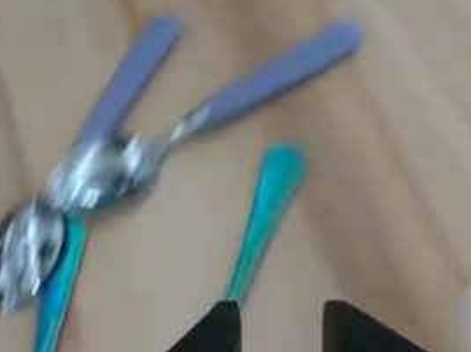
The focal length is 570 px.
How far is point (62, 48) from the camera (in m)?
0.294
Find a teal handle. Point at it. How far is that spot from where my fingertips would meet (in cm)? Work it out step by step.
Where the fingertips would meet: at (291, 320), depth ≈ 10.9 cm
Teal handle: at (267, 207), depth ≈ 25.5 cm
Forward = object depth - fingertip depth = 25.5 - 10.9 = 14.6 cm
Right of the fingertips ≈ 0.3 cm
Down from the fingertips ≈ -2.6 cm
Distance = √(forward² + right² + down²) = √(14.6² + 0.3² + (-2.6)²) = 14.8 cm
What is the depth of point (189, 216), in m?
0.259
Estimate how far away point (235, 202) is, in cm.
25.8
